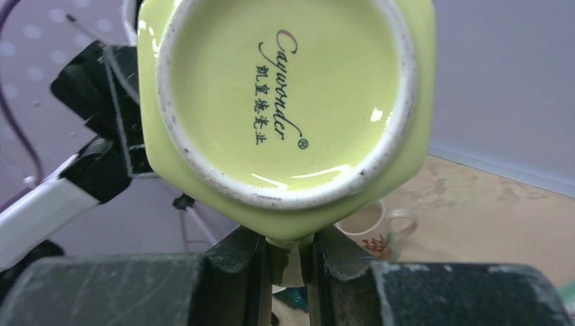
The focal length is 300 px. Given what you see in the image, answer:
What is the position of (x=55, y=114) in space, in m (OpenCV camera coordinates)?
(-0.467, -0.104, 0.572)

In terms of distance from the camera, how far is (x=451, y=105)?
0.620m

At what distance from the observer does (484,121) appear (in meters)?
0.584

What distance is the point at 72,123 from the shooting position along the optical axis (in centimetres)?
58.8

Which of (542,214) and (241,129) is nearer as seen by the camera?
(241,129)

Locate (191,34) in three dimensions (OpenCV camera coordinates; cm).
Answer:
(-2.4, -3.1, 6.9)

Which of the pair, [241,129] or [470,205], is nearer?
[241,129]

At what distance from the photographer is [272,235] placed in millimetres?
81

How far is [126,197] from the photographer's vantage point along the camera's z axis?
2.447 ft

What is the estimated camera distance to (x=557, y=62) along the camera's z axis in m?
0.420

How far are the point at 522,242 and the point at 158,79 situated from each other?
0.616 meters

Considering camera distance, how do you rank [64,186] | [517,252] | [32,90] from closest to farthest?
[64,186]
[517,252]
[32,90]

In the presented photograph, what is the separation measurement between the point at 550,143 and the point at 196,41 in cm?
64.8

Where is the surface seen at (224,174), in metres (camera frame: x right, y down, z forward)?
(-0.017, 0.002, 0.073)

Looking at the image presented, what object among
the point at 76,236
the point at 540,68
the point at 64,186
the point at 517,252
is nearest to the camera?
the point at 64,186

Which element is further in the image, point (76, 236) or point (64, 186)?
point (76, 236)

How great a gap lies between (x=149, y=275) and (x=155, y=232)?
0.887 meters

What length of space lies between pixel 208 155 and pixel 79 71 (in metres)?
0.287

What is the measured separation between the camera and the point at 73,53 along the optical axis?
1.681 feet

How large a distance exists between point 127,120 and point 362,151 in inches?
8.22

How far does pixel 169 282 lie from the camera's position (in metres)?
0.033

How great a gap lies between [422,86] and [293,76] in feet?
0.108

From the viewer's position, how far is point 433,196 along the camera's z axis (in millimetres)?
643
